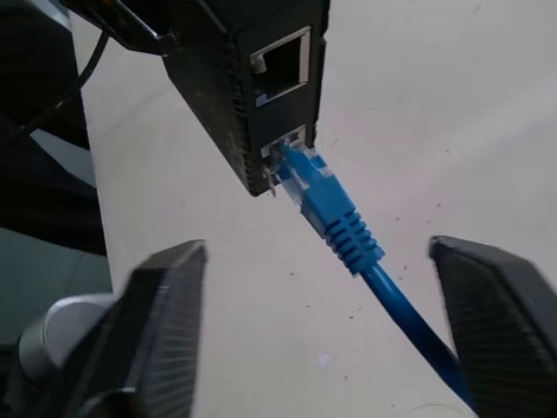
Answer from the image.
Estimate depth: point (431, 115). In mm, please. Digits only.
Answer:
219
Estimate the camera's range to point (166, 366). In mm, please. Digits only.
Answer:
69
Verify: point (138, 272) has smaller depth from the camera than point (516, 164). Answer yes or no.
Answer:
yes
Estimate the camera's range to point (344, 252). In mm, please. Digits only.
Answer:
107
What's the camera's distance to point (478, 294)? In mm, please. Digits only.
Answer:
80
What distance separates point (536, 325) from the camera? In mm, please. Digits only.
Answer:
65
